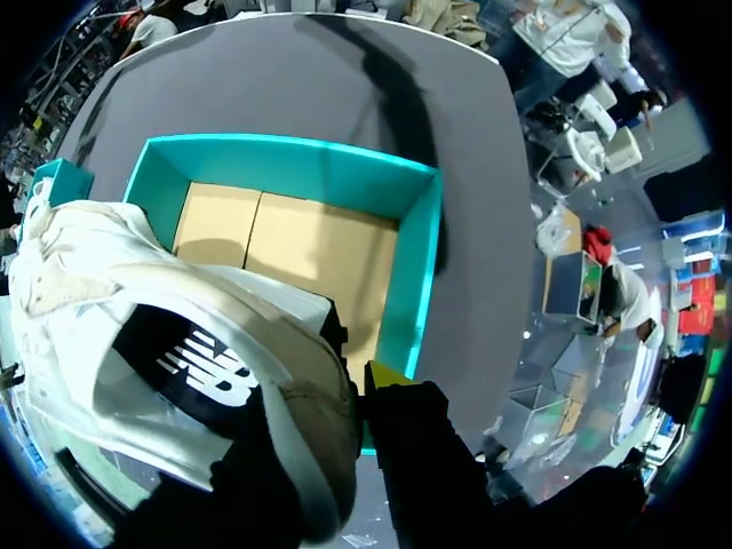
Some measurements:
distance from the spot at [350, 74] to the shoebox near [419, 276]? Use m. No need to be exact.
0.44

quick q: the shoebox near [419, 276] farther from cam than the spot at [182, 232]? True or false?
False

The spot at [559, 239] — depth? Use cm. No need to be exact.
123

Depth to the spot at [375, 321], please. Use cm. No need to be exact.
35

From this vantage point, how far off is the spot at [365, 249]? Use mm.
350

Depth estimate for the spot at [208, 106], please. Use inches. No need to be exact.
13

